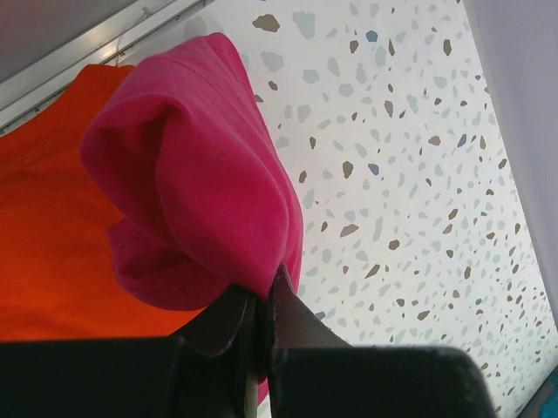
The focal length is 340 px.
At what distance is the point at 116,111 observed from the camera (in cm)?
11.3

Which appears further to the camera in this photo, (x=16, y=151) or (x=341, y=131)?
(x=341, y=131)

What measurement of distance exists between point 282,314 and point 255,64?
0.286 meters

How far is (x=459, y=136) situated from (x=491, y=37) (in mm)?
130

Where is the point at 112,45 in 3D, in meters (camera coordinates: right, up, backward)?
(-0.137, 0.133, -0.268)

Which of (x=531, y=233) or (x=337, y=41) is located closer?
(x=337, y=41)

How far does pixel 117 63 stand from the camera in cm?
27.2

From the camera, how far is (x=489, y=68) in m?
0.455

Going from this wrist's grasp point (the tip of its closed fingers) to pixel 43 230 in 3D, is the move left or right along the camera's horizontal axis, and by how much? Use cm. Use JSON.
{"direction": "left", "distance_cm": 17.6}

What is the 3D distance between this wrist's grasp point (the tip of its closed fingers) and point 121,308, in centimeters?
20.1

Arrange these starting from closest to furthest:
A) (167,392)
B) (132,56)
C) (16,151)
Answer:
1. (167,392)
2. (16,151)
3. (132,56)

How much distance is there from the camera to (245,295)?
0.102m

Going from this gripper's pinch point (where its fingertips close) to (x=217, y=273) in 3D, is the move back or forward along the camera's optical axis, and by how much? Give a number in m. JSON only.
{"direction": "back", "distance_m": 0.032}

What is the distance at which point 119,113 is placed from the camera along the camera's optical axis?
0.114 metres

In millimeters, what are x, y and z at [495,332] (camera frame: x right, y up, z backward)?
(379, -217, -604)

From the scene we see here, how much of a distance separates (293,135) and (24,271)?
0.259 metres

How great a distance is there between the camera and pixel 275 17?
318 mm

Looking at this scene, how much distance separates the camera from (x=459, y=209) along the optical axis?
489 millimetres

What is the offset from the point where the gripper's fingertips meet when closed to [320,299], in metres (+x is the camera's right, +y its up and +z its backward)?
(0.052, -0.082, -0.265)

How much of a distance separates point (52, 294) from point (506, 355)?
2.435ft

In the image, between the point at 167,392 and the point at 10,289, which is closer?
the point at 167,392

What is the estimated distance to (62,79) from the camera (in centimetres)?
26.1

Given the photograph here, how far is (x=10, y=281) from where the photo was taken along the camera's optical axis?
0.251 m

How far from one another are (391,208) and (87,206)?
33.4cm

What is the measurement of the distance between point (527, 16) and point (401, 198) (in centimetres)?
25.3

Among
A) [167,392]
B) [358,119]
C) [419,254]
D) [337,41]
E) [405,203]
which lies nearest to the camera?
[167,392]

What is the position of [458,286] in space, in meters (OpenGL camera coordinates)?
(0.271, -0.116, -0.527)
